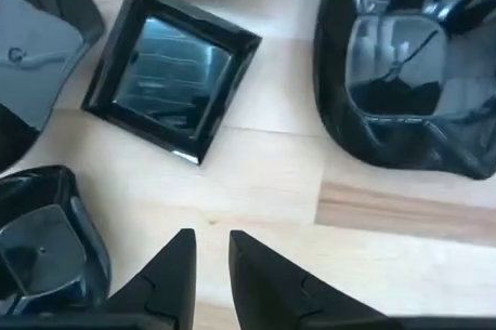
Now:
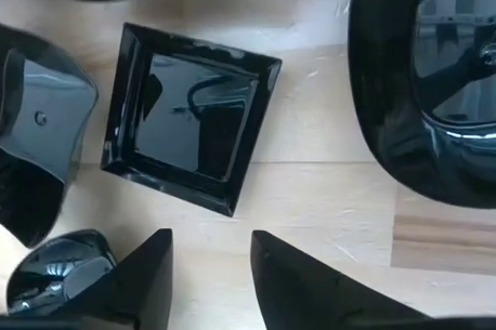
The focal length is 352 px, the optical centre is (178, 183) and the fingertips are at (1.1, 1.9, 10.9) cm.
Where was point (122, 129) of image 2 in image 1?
[107, 78]
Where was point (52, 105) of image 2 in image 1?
[31, 43]
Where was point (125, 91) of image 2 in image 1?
[117, 45]
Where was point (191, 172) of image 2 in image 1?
[164, 126]
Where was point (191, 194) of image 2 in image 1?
[163, 146]
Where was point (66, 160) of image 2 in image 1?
[41, 99]
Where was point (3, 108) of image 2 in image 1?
out of view
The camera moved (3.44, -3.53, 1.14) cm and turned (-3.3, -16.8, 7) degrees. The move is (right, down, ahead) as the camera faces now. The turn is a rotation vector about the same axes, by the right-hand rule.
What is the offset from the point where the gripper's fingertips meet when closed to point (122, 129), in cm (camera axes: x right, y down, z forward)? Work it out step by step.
Same point in image 1: (107, 78)
Lens distortion: small
With the camera's turn undone = (107, 78) rotated by (3.3, 16.8, -7) degrees = (197, 61)
Parallax in x = 197 - 122 = 75 px
Pixels from centre = 197 - 178 = 19 px
Depth = (focal length × move right - pixels from centre × move ahead) / parallax = (352 × 3.44 - 19 × 1.14) / 75 = (1210.88 - 21.66) / 75 = 1189.22 / 75 = 15.9 cm
Right of the camera = (x - centre x) × depth / focal length = (122 - 178) × 15.9 / 352 = -2.5 cm
Down from the camera = (y - centre y) × depth / focal length = (129 - 183) × 15.9 / 352 = -2.4 cm
From the fingertips = (right, down, depth) - fingertips = (-2.5, -2.4, 15.9) - (1.1, 1.9, 10.9) = (-3.6, -4.3, 5.0) cm
Between the fingers? no
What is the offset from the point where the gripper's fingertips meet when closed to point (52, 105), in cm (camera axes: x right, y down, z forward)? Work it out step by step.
Same point in image 1: (31, 43)
Lens distortion: small
With the camera's turn undone = (31, 43) rotated by (3.3, 16.8, -7) degrees = (124, 43)
Parallax in x = 124 - 52 = 72 px
Pixels from centre = 124 - 178 = -54 px
Depth = (focal length × move right - pixels from centre × move ahead) / parallax = (352 × 3.44 - (-54) × 1.14) / 72 = (1210.88 - (-61.56)) / 72 = 1272.44 / 72 = 17.7 cm
Right of the camera = (x - centre x) × depth / focal length = (52 - 178) × 17.7 / 352 = -6.3 cm
Down from the camera = (y - centre y) × depth / focal length = (105 - 183) × 17.7 / 352 = -3.9 cm
From the fingertips = (right, down, depth) - fingertips = (-6.3, -3.9, 17.7) - (1.1, 1.9, 10.9) = (-7.4, -5.8, 6.8) cm
Between the fingers? no
